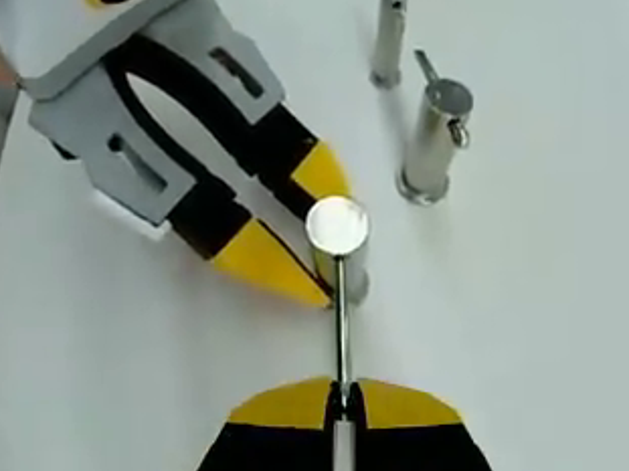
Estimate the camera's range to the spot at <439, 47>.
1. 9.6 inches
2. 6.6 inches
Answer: 1.
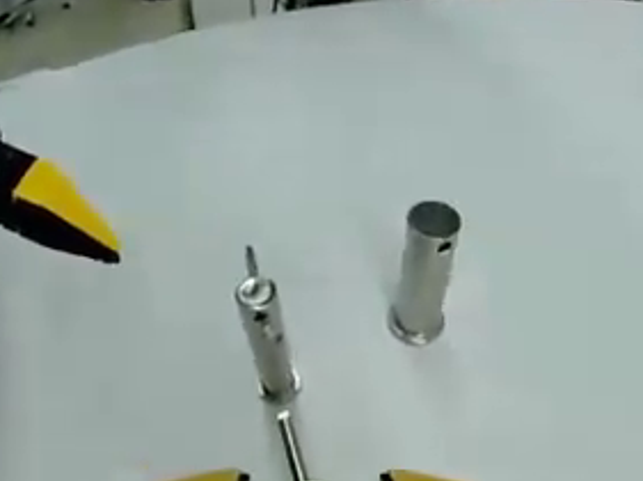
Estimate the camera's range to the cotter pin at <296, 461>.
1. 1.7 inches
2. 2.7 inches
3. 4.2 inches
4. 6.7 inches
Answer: 4.
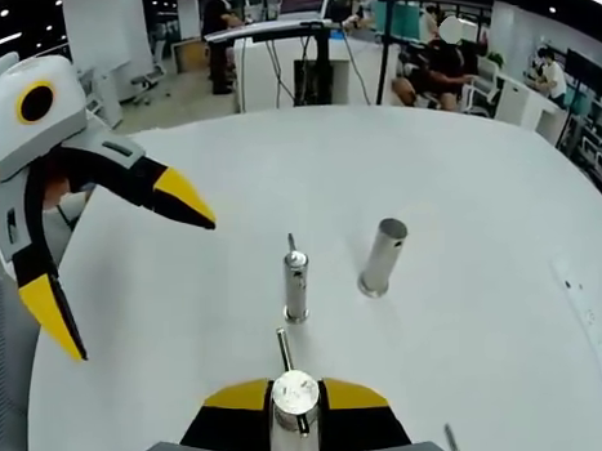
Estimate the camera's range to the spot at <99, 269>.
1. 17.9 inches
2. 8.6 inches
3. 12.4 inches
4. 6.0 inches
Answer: 2.
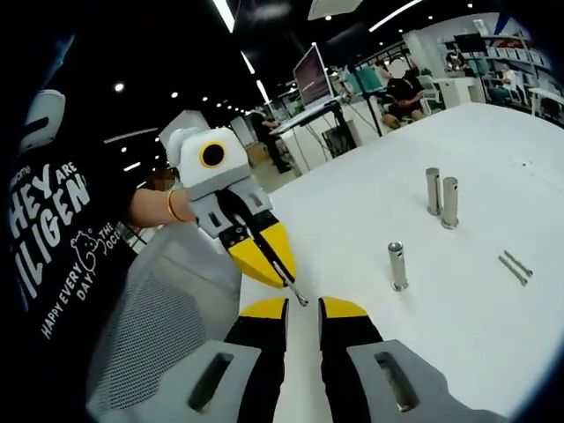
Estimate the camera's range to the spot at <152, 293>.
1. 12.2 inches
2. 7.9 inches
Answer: 2.
